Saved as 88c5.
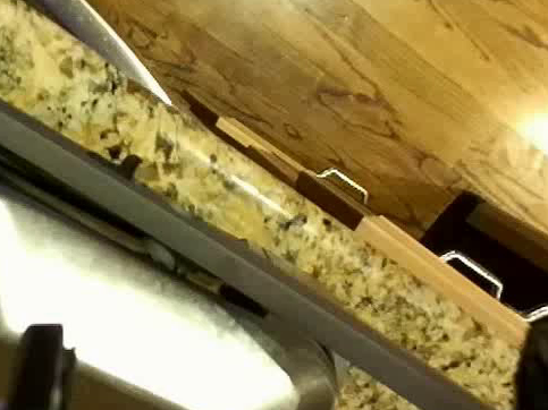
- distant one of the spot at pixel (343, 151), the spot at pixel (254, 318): The spot at pixel (343, 151)
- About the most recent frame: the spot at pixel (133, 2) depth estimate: 1.41 m
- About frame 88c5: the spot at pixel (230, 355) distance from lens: 0.35 m
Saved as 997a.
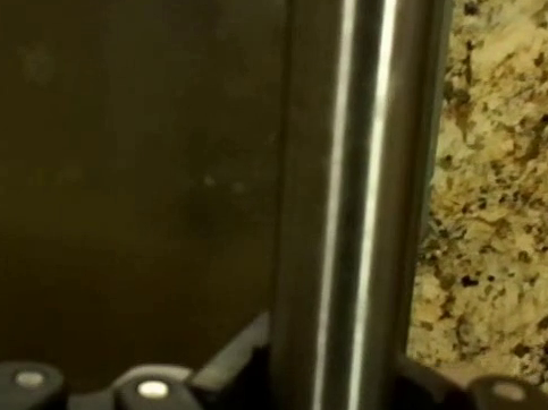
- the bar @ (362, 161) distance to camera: 0.13 m
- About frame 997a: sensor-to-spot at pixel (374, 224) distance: 0.13 m
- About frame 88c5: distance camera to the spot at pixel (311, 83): 1.53 m
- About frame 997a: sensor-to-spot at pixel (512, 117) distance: 0.47 m
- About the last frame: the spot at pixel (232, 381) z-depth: 0.13 m
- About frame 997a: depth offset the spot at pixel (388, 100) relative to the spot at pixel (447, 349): -0.37 m
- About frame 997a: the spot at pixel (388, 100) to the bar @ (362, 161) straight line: 0.01 m
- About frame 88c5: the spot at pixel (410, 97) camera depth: 1.58 m
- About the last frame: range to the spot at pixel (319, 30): 0.13 m
